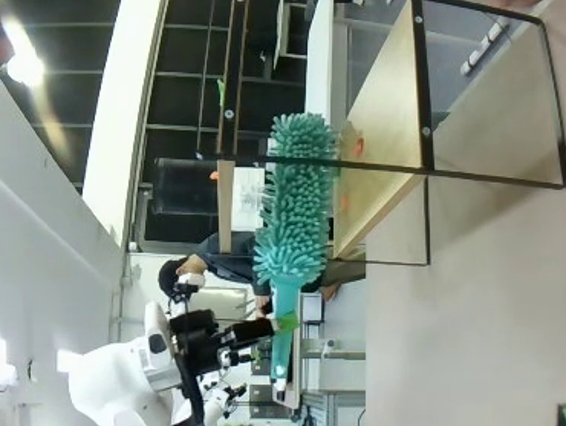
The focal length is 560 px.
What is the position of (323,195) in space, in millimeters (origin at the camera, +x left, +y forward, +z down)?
(-58, 801, -26)

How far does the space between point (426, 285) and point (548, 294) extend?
35.4 centimetres

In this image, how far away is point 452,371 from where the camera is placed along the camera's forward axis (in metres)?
0.739

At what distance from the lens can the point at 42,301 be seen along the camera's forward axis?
12.132 feet

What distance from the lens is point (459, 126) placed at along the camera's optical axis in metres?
0.787

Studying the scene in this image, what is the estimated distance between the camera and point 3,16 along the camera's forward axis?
596.0 cm

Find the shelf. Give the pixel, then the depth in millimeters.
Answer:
(380, 103), 621 millimeters

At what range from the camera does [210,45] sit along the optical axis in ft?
20.299

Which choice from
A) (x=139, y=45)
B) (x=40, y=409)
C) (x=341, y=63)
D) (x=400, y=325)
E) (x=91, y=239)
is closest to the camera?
(x=400, y=325)

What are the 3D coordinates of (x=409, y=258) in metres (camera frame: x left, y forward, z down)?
(-0.224, 0.974, 0.079)

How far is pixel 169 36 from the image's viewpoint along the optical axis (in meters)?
6.156

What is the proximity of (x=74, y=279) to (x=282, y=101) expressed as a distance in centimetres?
294.6

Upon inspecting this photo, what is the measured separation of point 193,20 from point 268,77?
114.9cm

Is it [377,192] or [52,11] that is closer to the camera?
[377,192]

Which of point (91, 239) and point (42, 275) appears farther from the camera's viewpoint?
point (91, 239)

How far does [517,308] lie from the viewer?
0.585 meters

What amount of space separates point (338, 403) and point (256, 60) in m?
4.507

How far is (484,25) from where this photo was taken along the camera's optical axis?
2099 mm
